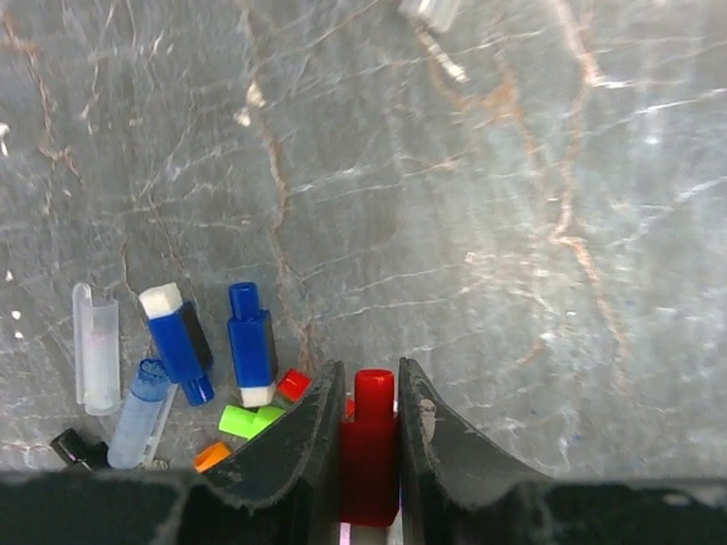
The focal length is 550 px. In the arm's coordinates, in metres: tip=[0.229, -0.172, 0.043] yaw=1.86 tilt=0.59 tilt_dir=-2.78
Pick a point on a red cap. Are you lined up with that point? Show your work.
Red cap: at (371, 441)
Where the gripper would land: (371, 371)
Error right in the image ≈ 0.002 m
Error up in the image ≈ 0.000 m
Image right, in the arm's axes = (cos(yaw), sin(yaw)) = (cos(1.86), sin(1.86)) = (-0.285, 0.958)
Image up, in the arm's axes = (-sin(yaw), cos(yaw)) = (-0.958, -0.285)
Move = error right · image right + error up · image up = 0.002 · (-0.285, 0.958) + 0.000 · (-0.958, -0.285) = (-0.001, 0.002) m
Target = tip + move = (0.229, -0.172) + (-0.001, 0.002) = (0.228, -0.170) m
Length of the move = √((-0.001)² + 0.002²) = 0.002 m
Lined up (within 0.02 m)? 0.002 < 0.02, so yes
